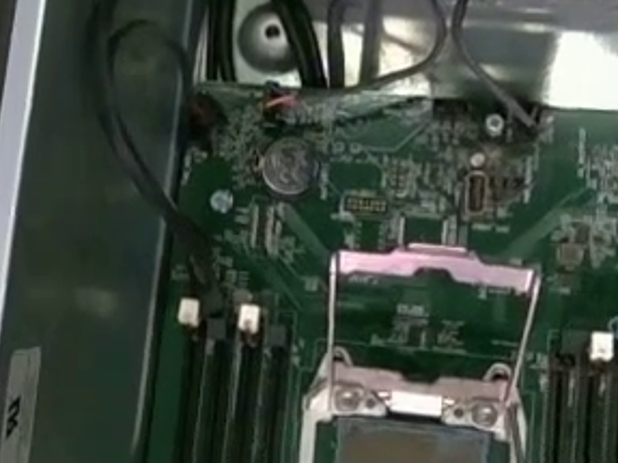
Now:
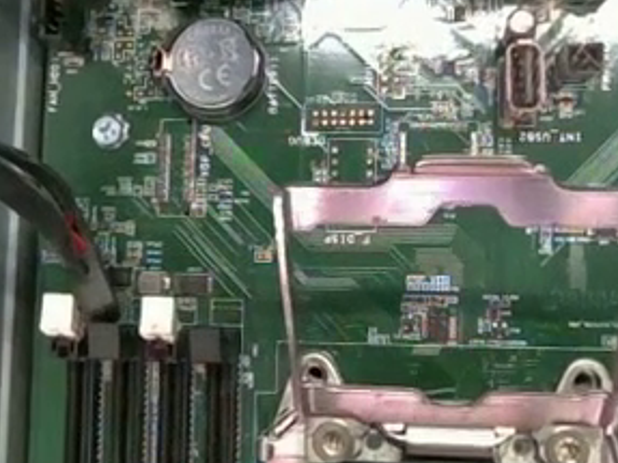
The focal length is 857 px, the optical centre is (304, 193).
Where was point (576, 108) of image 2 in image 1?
[507, 212]
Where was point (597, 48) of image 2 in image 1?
[522, 178]
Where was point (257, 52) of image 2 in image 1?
[316, 161]
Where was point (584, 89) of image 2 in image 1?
[513, 201]
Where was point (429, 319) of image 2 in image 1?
[409, 332]
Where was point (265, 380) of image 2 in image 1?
[307, 361]
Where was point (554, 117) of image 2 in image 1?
[494, 216]
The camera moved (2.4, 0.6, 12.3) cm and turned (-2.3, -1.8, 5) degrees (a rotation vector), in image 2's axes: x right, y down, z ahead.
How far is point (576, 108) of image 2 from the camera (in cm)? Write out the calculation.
In image 1: (507, 212)
Lens distortion: small
Without the rotation = (507, 212) rotated by (2.3, 1.8, -5) degrees = (535, 159)
Parallax in y = 159 - 108 = 51 px
Pixels from centre = 159 - 193 = -34 px
Depth = (focal length * move down - pixels from centre * move ahead) / parallax = (857 * 0.6 - (-34) * 12.3) / 51 = (514.2 - (-418.2)) / 51 = 932.4 / 51 = 18.3 cm
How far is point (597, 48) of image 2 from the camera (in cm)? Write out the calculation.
In image 1: (522, 178)
Lens distortion: small
Without the rotation = (522, 178) rotated by (2.3, 1.8, -5) degrees = (548, 123)
Parallax in y = 123 - 48 = 75 px
Pixels from centre = 123 - 193 = -70 px
Depth = (focal length * move down - pixels from centre * move ahead) / parallax = (857 * 0.6 - (-70) * 12.3) / 75 = (514.2 - (-861)) / 75 = 1375.2 / 75 = 18.3 cm
